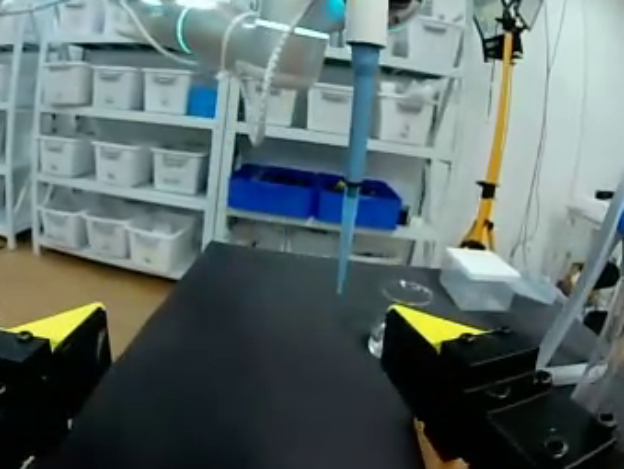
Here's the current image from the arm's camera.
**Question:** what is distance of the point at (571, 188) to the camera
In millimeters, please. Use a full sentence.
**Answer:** The point at (571, 188) sits 2406 millimeters from the camera.

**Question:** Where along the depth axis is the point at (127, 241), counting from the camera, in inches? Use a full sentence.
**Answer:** The distance between the lens and the point at (127, 241) is 76.5 inches.

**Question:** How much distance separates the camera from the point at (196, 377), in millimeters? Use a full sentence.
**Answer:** The range from the camera to the point at (196, 377) is 360 millimeters.

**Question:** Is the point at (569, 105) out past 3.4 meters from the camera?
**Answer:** no

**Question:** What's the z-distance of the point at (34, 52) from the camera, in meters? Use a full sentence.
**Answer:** From the lens, the point at (34, 52) is about 1.871 meters away.

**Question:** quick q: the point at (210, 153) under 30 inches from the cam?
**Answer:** no

